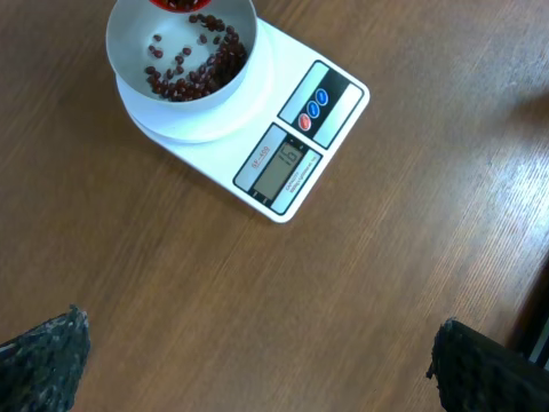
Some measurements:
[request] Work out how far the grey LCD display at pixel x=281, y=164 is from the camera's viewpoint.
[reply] 33.6cm
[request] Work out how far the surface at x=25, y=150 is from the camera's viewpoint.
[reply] 36.6cm
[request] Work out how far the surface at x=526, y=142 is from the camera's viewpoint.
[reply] 35.1cm
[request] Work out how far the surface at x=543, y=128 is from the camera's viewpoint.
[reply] 35.3cm
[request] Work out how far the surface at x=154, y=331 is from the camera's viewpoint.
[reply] 33.3cm
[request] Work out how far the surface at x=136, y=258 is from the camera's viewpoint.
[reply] 34.5cm
